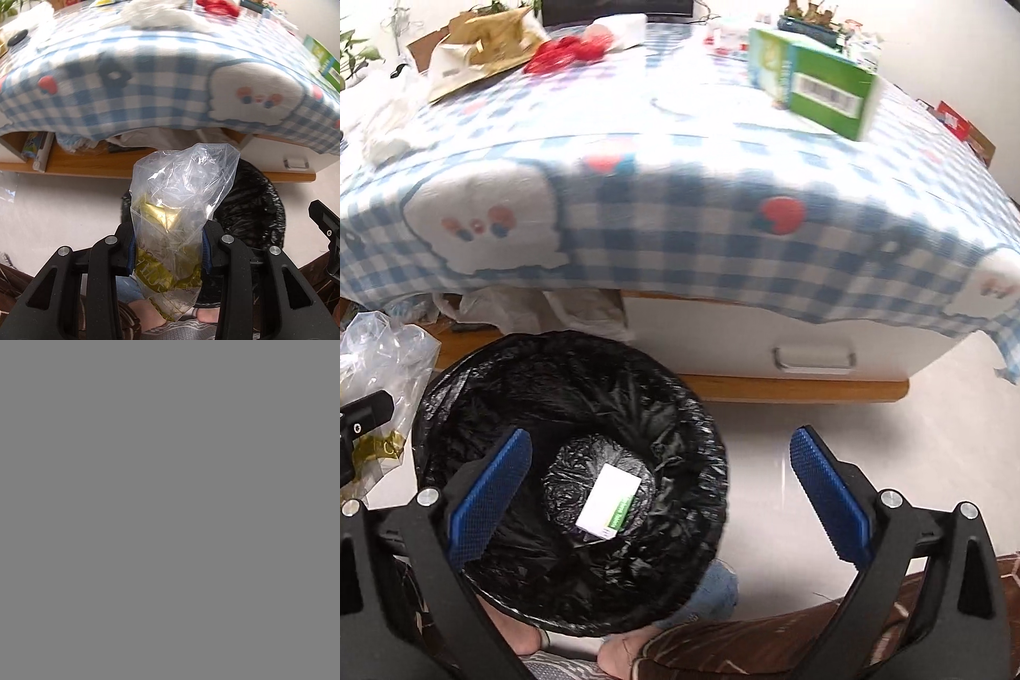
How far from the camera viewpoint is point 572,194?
4.93 inches

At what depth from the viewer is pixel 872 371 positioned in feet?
1.223

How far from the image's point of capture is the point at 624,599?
8.18 inches

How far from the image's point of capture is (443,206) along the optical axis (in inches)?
4.82

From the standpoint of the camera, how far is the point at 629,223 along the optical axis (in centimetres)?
14.0

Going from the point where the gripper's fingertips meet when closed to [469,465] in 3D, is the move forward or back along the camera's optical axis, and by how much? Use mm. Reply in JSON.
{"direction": "back", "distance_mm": 53}

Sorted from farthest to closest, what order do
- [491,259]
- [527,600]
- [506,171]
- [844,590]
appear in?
[844,590] > [527,600] > [491,259] > [506,171]

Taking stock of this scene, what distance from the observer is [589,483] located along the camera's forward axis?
452 mm

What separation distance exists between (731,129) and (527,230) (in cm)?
11.3

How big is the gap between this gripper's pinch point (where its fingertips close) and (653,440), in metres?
0.266

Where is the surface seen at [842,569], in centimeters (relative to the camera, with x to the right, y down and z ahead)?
(30.0, 41.0, 41.7)

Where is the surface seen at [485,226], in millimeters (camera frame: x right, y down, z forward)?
(-100, -59, 139)

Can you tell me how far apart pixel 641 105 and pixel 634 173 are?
67 millimetres

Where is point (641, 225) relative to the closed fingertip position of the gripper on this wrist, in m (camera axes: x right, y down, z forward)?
(-0.012, -0.089, 0.012)

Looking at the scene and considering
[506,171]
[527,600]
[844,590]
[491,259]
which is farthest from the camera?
[844,590]

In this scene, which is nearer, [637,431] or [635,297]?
[635,297]

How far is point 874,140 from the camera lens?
15.7cm

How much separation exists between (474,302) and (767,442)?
0.503 meters

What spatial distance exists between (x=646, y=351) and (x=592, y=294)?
0.268 feet

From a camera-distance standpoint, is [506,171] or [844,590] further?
[844,590]

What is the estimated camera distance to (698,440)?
26.6 cm

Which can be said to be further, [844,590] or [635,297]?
[844,590]

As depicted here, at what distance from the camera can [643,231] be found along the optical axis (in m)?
0.145

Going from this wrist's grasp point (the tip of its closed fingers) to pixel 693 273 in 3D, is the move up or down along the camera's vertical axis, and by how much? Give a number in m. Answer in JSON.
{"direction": "up", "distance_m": 0.073}

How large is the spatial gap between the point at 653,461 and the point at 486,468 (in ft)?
1.310

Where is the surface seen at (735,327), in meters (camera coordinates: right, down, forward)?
(0.052, -0.011, 0.296)

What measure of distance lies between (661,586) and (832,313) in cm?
24.4
